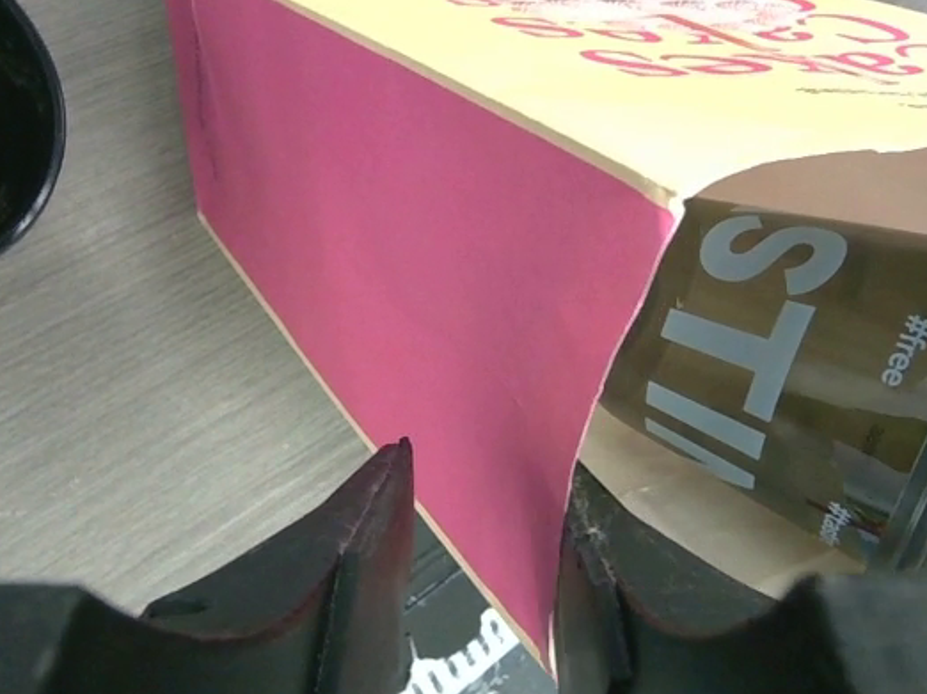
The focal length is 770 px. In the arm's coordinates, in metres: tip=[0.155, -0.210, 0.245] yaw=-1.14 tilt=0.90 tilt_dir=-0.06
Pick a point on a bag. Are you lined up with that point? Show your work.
Bag: at (469, 103)
Going straight down, the gripper lands at: (475, 458)
Error right in the image ~ -0.017 m
Error up in the image ~ 0.059 m
Image right, in the arm's axes = (cos(yaw), sin(yaw)) = (cos(-1.14), sin(-1.14)) = (0.418, -0.909)
Image up, in the arm's axes = (-sin(yaw), cos(yaw)) = (0.909, 0.418)
Move = error right * image right + error up * image up = -0.017 * (0.418, -0.909) + 0.059 * (0.909, 0.418) = (0.047, 0.040) m
Goal = tip + move = (0.155, -0.210) + (0.047, 0.040) = (0.202, -0.170) m
Distance to move = sqrt(0.047**2 + 0.040**2) = 0.062 m
Lined up (within 0.02 m)? 0.062 >= 0.02, so no
